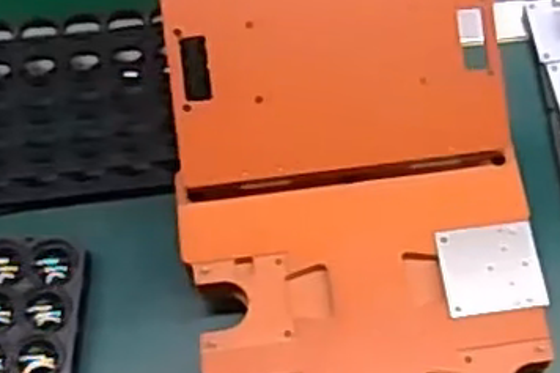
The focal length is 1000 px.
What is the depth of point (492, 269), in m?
0.478
